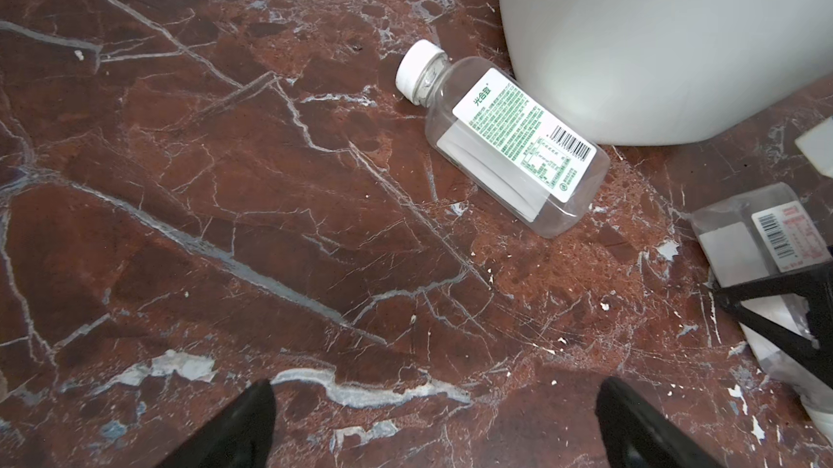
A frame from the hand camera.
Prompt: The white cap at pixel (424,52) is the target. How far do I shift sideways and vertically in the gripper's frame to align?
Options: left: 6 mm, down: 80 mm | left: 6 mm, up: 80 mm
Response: left: 6 mm, up: 80 mm

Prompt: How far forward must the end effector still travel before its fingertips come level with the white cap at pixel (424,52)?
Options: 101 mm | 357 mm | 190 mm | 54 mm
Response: 190 mm

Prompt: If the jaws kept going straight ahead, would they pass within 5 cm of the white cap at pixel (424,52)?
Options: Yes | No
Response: No

